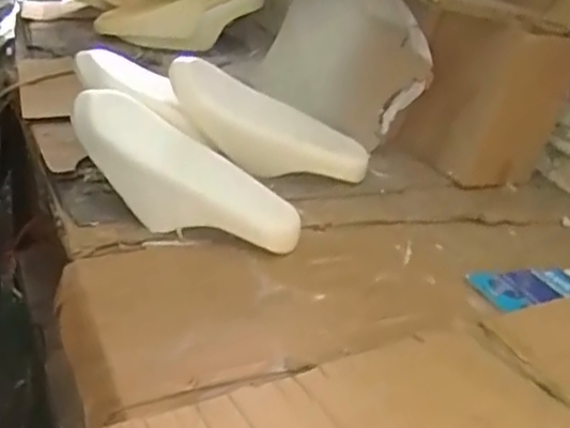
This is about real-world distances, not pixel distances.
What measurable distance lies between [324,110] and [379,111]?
0.139m

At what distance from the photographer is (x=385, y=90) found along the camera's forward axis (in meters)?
1.608

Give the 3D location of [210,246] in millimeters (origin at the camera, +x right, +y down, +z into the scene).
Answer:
(-133, 58, 1195)

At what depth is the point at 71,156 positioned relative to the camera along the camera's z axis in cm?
136.7

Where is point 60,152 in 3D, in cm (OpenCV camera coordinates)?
(-46.6, -12.8, 138.4)

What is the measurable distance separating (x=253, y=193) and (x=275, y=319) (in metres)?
0.291

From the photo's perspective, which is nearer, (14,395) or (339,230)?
(339,230)

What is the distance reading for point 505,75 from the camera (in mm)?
1510

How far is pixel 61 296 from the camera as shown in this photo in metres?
1.041

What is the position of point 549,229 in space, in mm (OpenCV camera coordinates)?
(574, 34, 1504)

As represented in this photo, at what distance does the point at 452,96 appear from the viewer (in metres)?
1.572

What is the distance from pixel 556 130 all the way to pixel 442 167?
0.320 meters

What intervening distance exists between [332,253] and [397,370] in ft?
1.222

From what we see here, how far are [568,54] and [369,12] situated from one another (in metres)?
0.468

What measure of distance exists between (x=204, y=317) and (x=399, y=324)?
0.306 meters

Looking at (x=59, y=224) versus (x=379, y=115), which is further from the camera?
(x=379, y=115)

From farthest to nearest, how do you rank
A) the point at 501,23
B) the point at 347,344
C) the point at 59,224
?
the point at 501,23 → the point at 59,224 → the point at 347,344

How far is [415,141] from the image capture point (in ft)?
5.336

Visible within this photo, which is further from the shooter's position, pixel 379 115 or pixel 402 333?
pixel 379 115

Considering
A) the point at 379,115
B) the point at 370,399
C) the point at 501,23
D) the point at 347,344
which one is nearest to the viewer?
the point at 370,399

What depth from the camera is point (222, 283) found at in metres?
1.093

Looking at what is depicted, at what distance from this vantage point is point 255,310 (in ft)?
3.414

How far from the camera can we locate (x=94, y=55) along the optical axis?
1.368 m
